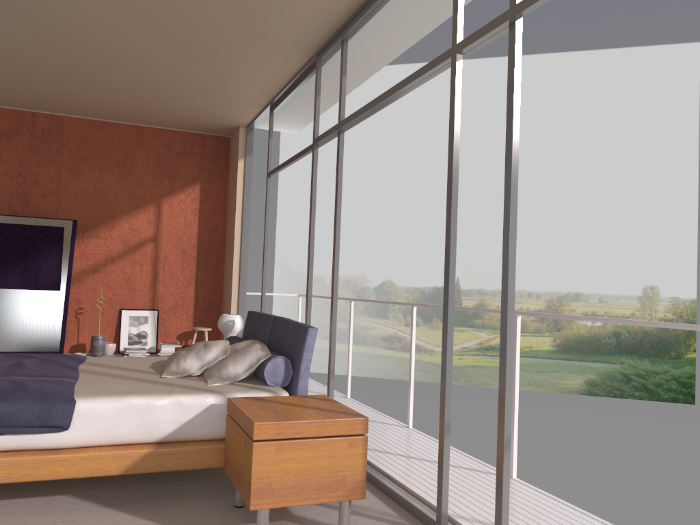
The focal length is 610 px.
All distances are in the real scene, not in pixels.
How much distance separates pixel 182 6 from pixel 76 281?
4.22 metres

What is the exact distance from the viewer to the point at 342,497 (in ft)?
9.36

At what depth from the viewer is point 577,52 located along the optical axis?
2261 cm

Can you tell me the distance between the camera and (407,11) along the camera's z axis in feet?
14.1

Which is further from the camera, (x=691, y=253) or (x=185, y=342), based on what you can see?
(x=691, y=253)

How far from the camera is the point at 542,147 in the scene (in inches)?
897

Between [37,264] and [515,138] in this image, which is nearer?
[515,138]

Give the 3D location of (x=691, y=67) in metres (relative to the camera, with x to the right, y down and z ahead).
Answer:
(12.06, -6.90, 21.42)

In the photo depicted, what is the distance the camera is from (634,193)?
857 inches

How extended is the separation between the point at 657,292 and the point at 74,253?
20.0 meters

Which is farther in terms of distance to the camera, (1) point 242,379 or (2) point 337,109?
(2) point 337,109

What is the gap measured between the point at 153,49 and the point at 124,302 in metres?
3.51

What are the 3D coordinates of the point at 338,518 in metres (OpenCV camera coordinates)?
(-0.06, 1.31, 3.11)

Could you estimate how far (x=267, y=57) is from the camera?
17.3 ft

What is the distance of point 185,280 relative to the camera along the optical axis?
7.85m

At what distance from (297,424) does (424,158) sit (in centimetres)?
2213

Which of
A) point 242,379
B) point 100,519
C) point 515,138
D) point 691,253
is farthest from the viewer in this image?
point 691,253

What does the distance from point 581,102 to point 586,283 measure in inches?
264

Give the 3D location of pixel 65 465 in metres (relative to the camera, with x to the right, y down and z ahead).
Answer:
(-1.41, 1.01, 3.01)

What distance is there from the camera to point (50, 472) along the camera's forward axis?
2.98 meters

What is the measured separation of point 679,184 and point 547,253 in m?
5.00

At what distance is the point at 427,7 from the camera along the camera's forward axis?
423 centimetres

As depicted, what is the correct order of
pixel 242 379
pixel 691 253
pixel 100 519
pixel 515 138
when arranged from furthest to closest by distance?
pixel 691 253 → pixel 242 379 → pixel 100 519 → pixel 515 138
